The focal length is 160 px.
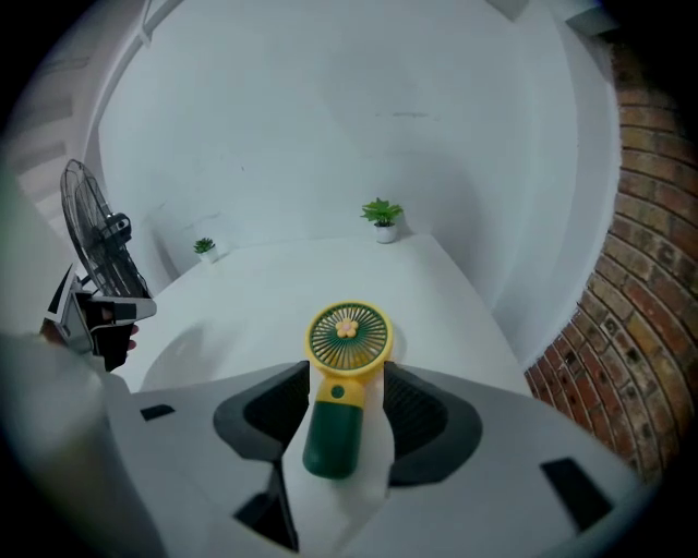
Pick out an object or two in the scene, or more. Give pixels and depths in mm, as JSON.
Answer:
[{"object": "fan", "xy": [348, 336], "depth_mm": 119}]

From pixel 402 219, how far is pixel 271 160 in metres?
0.388

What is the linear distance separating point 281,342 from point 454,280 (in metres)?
0.269

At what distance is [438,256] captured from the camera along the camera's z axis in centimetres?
31.0

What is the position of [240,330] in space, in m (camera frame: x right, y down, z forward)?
(-0.155, 0.068, 0.206)

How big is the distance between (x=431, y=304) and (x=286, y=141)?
48.9 cm

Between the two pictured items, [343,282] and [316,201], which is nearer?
[343,282]

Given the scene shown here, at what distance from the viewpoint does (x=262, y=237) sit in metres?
0.489

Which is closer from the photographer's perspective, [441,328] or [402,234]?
[441,328]

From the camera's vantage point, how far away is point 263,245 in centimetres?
49.2

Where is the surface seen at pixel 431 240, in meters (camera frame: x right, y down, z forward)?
(0.203, -0.106, 0.377)

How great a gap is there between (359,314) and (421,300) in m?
0.128

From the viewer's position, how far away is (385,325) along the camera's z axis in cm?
12.0

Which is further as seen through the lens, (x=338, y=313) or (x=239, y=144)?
(x=239, y=144)

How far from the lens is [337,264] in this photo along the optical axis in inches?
12.96

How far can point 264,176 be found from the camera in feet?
1.254

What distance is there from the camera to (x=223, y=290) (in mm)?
302

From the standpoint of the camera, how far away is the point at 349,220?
427 millimetres
